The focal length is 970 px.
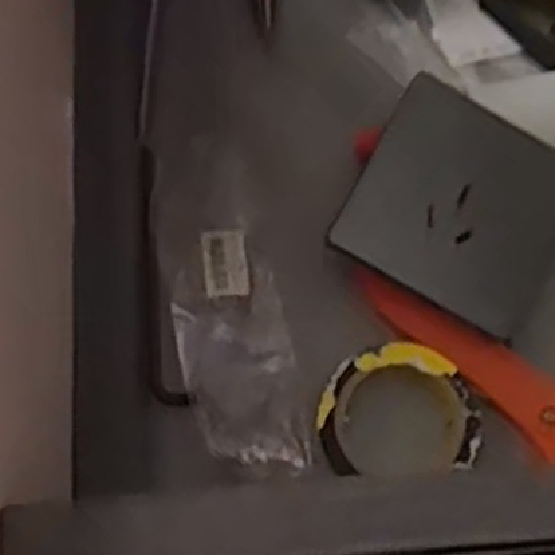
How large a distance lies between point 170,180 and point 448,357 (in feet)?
0.48

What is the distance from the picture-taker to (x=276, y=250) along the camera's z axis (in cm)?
43.5

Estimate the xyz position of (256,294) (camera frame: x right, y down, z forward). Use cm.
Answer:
(-0.9, 0.7, 42.9)

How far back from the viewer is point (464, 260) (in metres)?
0.41

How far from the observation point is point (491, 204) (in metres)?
0.41

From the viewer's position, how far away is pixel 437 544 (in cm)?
38.7

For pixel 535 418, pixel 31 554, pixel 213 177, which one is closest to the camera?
pixel 31 554

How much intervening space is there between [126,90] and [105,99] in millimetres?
20

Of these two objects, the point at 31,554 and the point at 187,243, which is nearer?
the point at 31,554

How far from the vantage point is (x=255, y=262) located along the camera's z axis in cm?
43.3

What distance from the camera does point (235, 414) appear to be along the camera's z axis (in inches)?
15.89

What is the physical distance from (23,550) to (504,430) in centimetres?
20.5

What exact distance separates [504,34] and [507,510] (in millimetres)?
223

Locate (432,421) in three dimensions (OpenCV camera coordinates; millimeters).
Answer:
(64, 59, 399)

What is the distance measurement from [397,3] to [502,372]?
189 mm

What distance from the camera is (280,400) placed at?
0.41 metres

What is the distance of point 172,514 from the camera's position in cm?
26.9

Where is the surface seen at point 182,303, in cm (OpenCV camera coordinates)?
(-4.1, 1.1, 42.3)

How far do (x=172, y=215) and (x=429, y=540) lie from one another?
0.18 m

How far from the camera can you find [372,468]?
397mm

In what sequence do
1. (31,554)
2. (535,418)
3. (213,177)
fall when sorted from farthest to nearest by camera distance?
(213,177) > (535,418) > (31,554)
